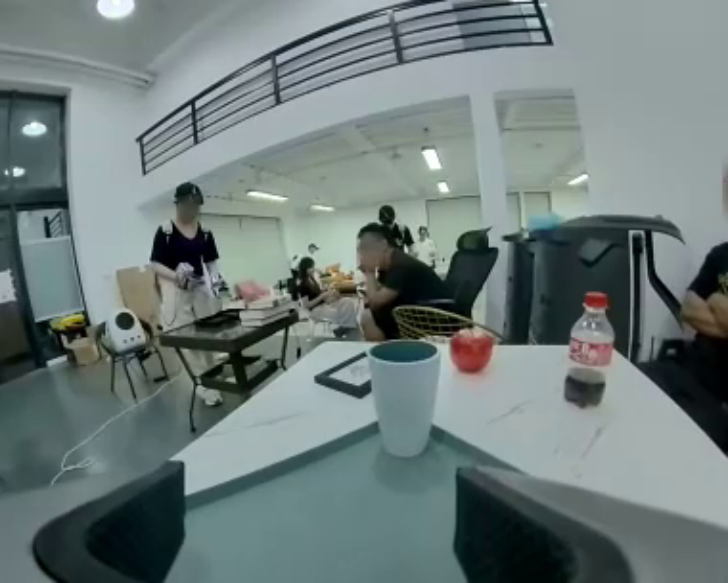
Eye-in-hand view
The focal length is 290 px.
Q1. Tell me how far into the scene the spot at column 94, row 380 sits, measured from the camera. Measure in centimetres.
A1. 237.7 centimetres.

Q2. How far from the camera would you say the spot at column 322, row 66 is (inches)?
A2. 120.2 inches.

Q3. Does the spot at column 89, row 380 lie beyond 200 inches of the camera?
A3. No.

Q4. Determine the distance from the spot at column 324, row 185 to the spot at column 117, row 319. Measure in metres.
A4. 4.581 metres.

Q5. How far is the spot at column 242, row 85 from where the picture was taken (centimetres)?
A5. 336.5 centimetres.

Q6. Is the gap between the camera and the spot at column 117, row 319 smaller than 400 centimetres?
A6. Yes.

